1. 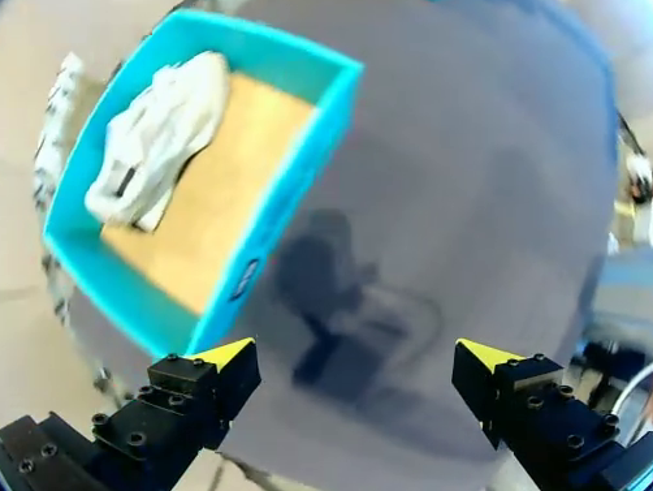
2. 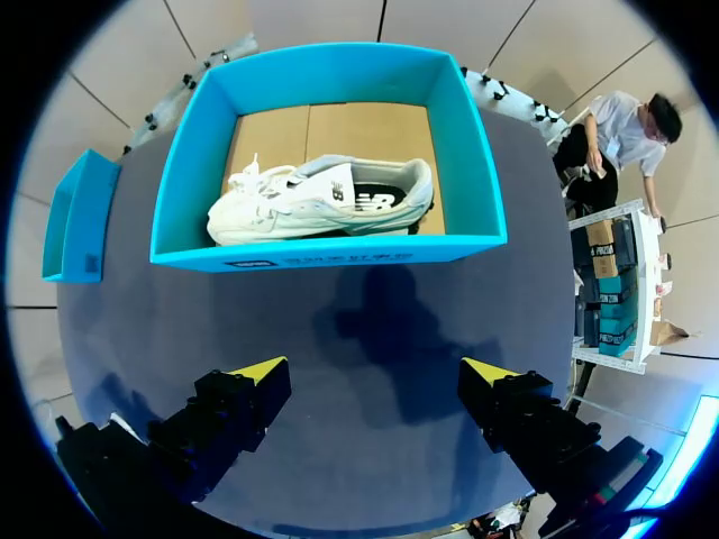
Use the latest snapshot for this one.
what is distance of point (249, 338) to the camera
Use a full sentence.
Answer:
The camera sees point (249, 338) at a depth of 306 millimetres.
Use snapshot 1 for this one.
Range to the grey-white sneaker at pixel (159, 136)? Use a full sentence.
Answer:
The grey-white sneaker at pixel (159, 136) sits 284 millimetres from the camera.
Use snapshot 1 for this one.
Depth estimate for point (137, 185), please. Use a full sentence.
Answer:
Point (137, 185) appears at a camera distance of 284 millimetres.
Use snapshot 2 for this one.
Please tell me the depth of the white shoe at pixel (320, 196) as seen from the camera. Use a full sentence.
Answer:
Along the camera's viewing axis, the white shoe at pixel (320, 196) is 212 millimetres out.
